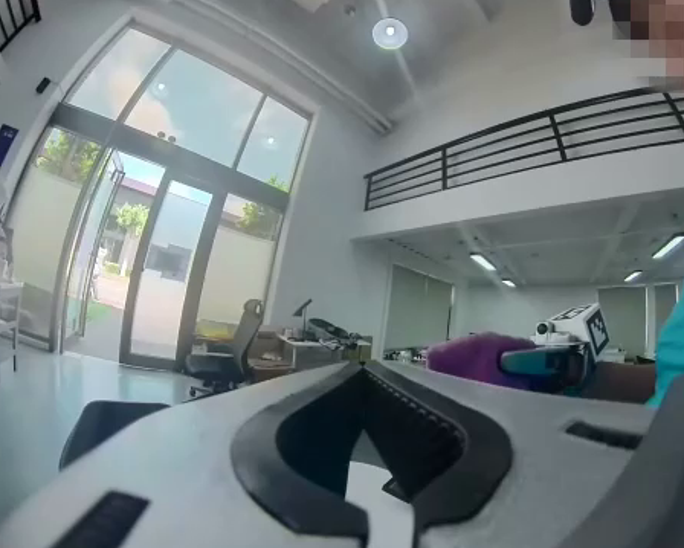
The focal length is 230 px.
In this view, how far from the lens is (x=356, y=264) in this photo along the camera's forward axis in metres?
3.975

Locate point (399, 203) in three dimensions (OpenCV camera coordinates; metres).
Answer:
(0.836, -1.025, 3.196)

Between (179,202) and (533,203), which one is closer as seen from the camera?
(533,203)

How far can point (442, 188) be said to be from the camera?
2.844 m

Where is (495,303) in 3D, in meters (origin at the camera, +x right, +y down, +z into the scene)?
(4.246, 0.896, 5.674)

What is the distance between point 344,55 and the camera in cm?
316.4

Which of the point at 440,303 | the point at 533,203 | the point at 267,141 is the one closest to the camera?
the point at 533,203

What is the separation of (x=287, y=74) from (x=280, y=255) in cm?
309.4

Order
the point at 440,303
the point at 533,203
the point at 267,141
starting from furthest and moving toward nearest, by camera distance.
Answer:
1. the point at 440,303
2. the point at 267,141
3. the point at 533,203

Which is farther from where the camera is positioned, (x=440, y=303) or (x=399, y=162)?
(x=440, y=303)

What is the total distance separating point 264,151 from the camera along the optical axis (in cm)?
325.4

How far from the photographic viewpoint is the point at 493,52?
2277mm

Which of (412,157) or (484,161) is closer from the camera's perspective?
(484,161)

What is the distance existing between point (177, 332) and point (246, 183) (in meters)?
2.195

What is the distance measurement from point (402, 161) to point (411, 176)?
1.137ft

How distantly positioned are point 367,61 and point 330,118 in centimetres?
133.0

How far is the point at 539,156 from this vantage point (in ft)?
6.260

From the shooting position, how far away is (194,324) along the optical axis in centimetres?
268.6

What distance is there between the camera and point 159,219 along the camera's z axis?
2.422m

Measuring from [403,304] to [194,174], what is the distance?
447.8 cm

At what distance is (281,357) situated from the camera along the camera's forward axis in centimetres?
274.1

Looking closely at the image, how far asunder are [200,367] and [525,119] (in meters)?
4.457

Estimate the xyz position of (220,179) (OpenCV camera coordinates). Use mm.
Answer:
(-1698, -1271, 2841)
